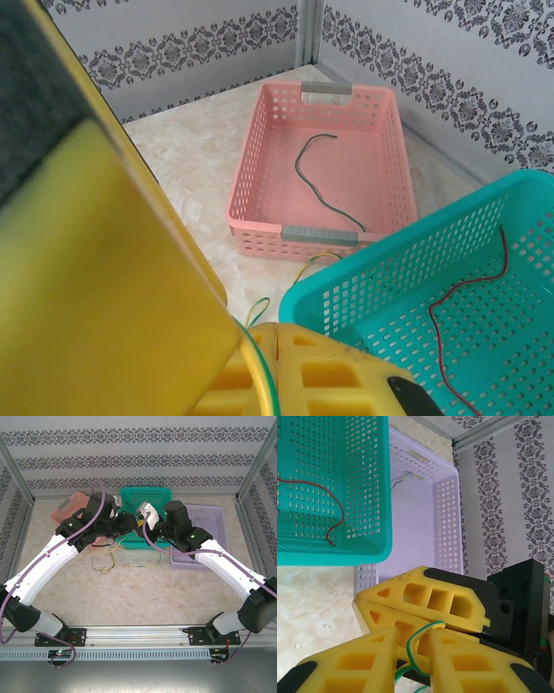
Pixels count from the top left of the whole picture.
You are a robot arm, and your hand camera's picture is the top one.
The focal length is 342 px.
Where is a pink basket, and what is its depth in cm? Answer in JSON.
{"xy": [260, 241], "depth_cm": 39.7}
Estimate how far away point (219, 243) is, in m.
0.448
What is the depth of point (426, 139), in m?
0.605
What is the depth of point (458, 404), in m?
0.325
